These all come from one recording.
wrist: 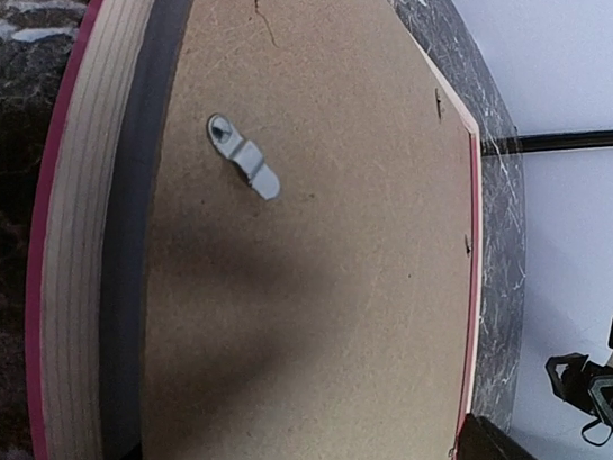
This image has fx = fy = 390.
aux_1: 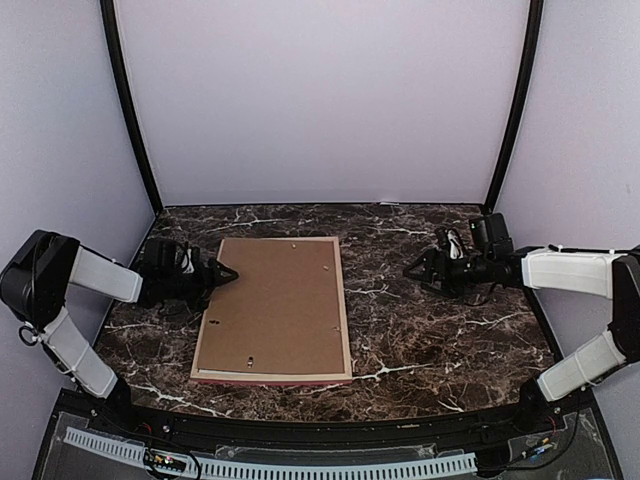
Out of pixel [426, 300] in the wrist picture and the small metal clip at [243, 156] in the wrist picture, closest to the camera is the small metal clip at [243, 156] in the wrist picture.
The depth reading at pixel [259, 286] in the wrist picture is 108 mm.
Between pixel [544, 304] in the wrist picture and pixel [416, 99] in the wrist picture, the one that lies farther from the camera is pixel [544, 304] in the wrist picture.
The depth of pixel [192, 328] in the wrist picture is 88 mm.
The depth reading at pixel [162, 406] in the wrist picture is 77 mm.
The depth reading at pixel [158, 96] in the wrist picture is 104 mm.
